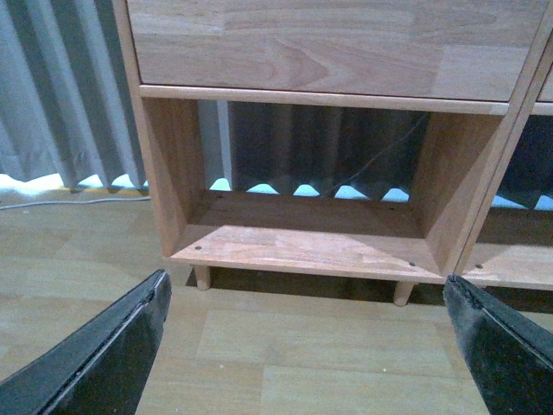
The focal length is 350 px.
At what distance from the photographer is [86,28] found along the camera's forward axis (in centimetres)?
84.8

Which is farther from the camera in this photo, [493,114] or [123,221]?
[123,221]

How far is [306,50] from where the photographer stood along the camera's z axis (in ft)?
1.534

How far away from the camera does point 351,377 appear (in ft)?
2.114

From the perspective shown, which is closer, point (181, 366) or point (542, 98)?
point (542, 98)

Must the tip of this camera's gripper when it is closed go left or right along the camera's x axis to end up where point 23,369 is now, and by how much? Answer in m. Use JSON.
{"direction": "left", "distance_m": 0.056}

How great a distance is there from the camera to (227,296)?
2.653ft

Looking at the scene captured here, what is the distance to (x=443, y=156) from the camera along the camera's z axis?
704mm

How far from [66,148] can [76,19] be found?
1.189 ft

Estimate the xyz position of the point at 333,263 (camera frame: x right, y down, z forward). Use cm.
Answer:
(11.8, 10.4, 70.7)

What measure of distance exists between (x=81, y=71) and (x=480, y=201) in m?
1.004

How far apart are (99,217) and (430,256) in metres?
0.915

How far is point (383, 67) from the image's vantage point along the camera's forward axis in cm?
46.9

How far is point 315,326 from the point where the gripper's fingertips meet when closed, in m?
0.682

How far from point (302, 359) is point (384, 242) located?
0.306 metres

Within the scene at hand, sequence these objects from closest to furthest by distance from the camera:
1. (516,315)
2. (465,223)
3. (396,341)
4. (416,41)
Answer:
1. (516,315)
2. (416,41)
3. (465,223)
4. (396,341)

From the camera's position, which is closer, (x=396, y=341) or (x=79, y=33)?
(x=396, y=341)

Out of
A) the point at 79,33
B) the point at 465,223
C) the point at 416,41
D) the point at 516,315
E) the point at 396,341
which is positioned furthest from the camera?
the point at 79,33

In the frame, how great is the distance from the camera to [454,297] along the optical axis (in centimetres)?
9.8

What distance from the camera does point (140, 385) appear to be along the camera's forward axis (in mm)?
86

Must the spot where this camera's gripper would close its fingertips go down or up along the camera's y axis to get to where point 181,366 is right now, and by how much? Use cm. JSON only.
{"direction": "down", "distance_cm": 26.9}

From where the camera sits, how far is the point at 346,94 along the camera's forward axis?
49.6 centimetres

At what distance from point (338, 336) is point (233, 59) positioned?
1.848 feet

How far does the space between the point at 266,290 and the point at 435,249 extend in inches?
15.32

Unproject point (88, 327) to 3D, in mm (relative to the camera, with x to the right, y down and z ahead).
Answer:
(-41, 25, 74)

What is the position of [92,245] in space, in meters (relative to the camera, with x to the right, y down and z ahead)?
(-0.501, 0.091, 0.932)

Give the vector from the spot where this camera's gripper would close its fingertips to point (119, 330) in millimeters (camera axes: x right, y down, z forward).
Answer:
(-43, 4, -27)
